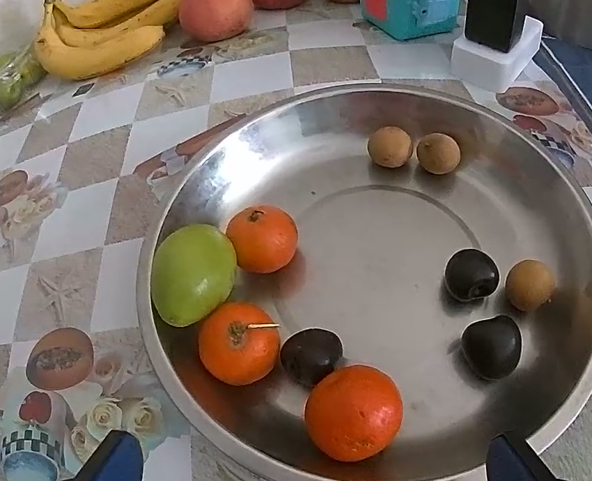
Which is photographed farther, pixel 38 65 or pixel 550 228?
pixel 38 65

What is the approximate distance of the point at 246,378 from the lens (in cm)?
17.6

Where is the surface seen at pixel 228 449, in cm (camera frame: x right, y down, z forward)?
(-2.7, 7.8, 14.6)

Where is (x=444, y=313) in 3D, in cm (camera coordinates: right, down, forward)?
(7.3, 3.4, 19.9)

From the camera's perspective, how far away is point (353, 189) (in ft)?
0.826

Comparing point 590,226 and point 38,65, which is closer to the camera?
point 590,226

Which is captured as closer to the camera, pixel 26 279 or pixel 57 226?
pixel 26 279

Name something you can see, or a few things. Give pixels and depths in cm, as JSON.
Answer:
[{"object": "steel plate", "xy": [557, 199], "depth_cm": 20.1}, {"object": "green fruit", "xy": [193, 275], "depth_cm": 17.9}]

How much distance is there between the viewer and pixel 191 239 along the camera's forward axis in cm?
19.0

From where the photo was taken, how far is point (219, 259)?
0.613 ft

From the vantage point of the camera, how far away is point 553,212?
0.203 meters

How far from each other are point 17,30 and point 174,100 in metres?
0.366

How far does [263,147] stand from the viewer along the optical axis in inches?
10.19

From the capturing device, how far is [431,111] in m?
0.250

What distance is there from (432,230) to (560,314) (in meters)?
0.083

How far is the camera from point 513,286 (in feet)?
0.611

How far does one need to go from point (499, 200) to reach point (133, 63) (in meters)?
0.374

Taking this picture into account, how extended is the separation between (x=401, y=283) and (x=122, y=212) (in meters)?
0.186
